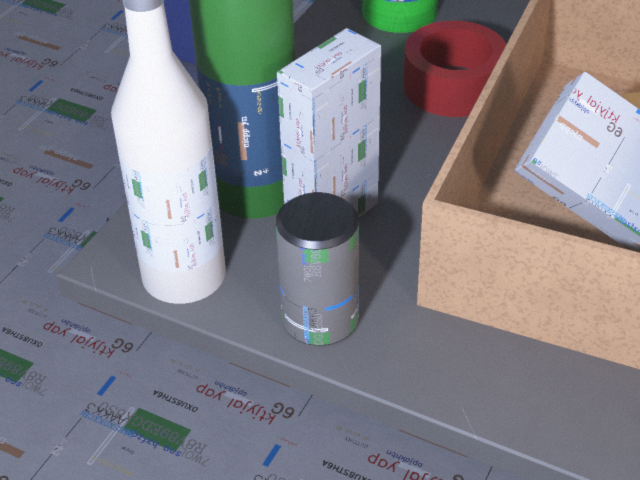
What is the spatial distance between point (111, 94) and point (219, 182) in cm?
132.2

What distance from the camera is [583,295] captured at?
0.905 metres

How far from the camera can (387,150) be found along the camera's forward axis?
114.5cm

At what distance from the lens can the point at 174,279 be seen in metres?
0.977

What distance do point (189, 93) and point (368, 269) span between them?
0.822 feet

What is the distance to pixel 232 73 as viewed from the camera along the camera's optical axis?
3.152 ft

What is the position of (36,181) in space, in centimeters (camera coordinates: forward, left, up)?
(212.5, 53.2, 11.0)

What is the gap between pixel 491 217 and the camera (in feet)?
2.934

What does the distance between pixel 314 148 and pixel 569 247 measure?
23.0cm

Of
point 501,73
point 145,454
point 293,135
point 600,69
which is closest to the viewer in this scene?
point 293,135

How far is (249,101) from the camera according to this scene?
981 mm

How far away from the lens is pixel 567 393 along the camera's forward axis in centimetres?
91.8

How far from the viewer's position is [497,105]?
1.063 metres

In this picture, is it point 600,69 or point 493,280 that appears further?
point 600,69

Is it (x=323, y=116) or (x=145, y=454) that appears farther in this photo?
(x=145, y=454)

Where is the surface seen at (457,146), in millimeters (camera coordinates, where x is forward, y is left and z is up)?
(959, -116, 79)

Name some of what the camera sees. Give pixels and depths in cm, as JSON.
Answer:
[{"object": "can", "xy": [318, 267], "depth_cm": 89.0}]

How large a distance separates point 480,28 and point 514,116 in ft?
0.370
